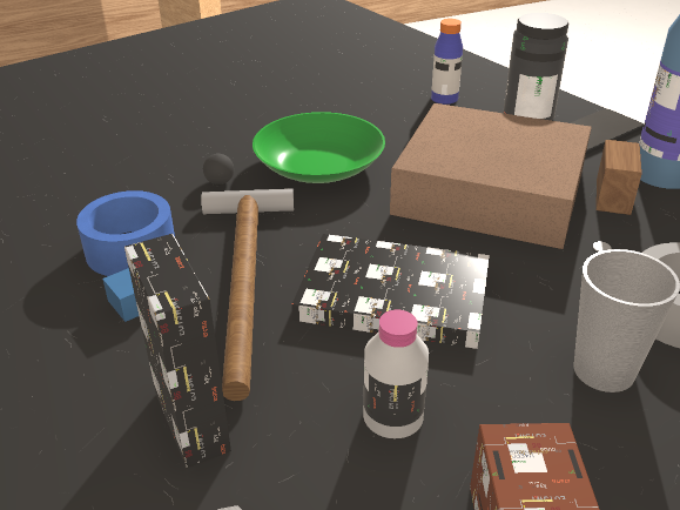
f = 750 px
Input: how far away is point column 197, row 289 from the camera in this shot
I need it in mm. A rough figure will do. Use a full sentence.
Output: Relative to the camera, point column 197, row 289 sits at a depth of 534 millimeters.
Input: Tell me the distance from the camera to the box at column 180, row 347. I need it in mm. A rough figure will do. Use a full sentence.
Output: The photo places the box at column 180, row 347 at a depth of 537 millimeters.
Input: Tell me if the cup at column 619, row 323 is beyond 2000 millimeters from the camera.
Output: no
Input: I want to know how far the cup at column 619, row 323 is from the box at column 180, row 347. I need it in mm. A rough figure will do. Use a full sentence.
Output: The box at column 180, row 347 lies at a distance from the cup at column 619, row 323 of about 354 millimeters.
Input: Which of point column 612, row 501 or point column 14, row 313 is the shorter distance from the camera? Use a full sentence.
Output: Of point column 14, row 313 and point column 612, row 501, the one nearer the lens is point column 612, row 501.
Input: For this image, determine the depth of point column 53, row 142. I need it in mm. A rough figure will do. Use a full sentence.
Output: From where the picture was taken, point column 53, row 142 is about 1066 millimeters away.
